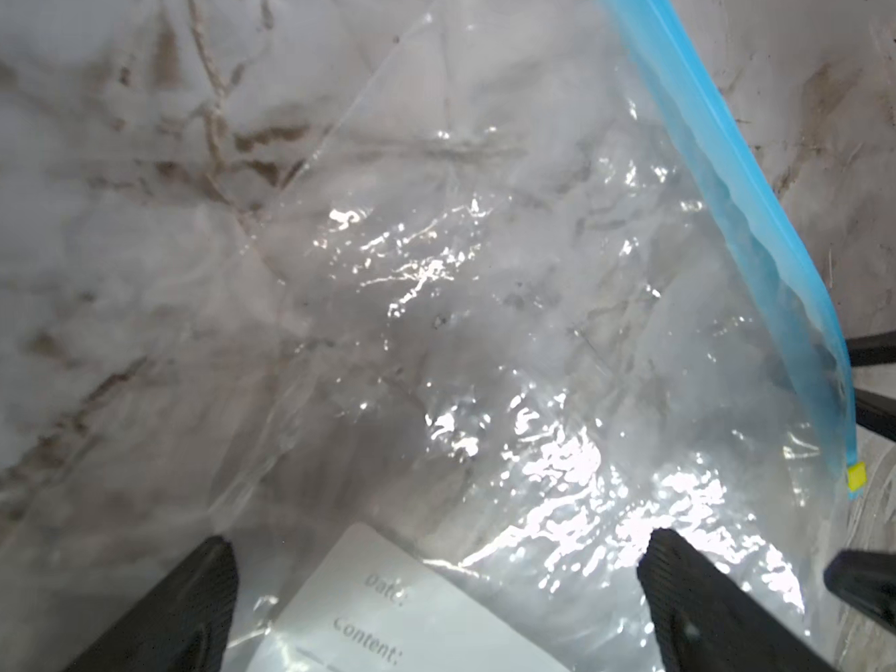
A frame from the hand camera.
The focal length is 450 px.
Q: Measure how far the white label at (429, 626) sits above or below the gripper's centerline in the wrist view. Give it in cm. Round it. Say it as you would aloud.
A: four centimetres down
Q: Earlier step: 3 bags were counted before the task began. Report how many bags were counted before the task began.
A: 3 bags
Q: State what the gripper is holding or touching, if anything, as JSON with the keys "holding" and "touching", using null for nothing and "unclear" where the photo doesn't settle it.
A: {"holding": null, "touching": "unclear"}
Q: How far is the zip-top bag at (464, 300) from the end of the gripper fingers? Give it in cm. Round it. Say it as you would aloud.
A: six centimetres
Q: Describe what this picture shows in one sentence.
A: A clear plastic zip-top bag with a blue seal, a yellow slider and a white label panel lies on a grey surface with brown smudges, with dark gripper fingertips at the bottom of the view.
